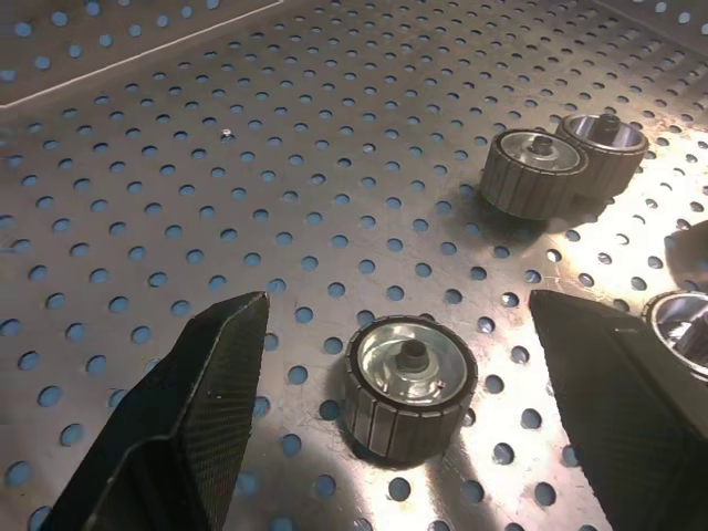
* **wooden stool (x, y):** Not in the image
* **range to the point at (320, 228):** 17.1 cm
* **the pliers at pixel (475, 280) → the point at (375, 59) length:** No pliers in view
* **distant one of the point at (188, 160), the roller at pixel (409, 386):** The point at (188, 160)
